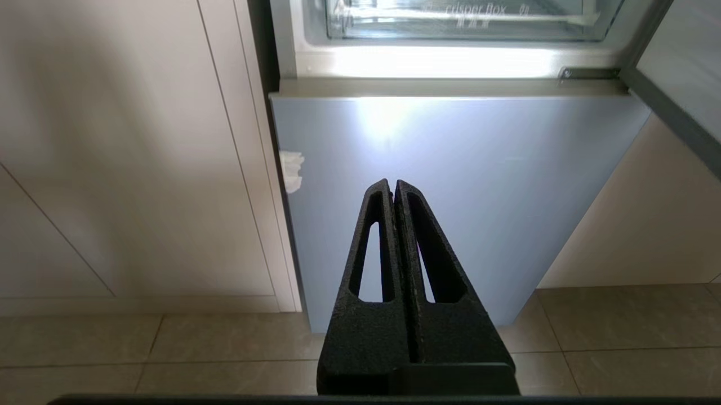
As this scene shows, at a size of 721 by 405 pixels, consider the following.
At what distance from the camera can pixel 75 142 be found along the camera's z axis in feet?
2.23

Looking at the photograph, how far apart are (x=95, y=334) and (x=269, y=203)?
746 mm

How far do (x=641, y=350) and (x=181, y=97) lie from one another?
1.36 meters

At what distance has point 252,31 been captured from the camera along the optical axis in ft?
1.82

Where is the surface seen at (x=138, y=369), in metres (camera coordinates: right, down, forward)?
(-0.615, 0.473, 1.011)

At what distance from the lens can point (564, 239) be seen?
0.80 m

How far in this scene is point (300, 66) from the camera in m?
0.58

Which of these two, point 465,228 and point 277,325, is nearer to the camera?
point 465,228

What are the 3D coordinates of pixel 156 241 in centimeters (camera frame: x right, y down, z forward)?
(-49.1, 10.0, 88.3)

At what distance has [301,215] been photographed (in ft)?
2.35

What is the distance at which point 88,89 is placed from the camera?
1.989 ft

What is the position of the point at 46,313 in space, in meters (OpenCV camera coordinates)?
(-0.929, 0.340, 1.084)

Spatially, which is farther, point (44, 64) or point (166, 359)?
point (166, 359)

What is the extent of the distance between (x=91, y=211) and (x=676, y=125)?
3.469 ft

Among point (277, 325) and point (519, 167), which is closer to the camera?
point (519, 167)

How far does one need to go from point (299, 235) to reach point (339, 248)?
9.1 cm

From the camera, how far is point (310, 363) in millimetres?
1026

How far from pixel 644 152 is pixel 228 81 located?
2.714ft

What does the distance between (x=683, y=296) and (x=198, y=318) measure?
155.4cm

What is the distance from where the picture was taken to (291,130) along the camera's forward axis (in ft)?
1.91

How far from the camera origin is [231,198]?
2.602ft
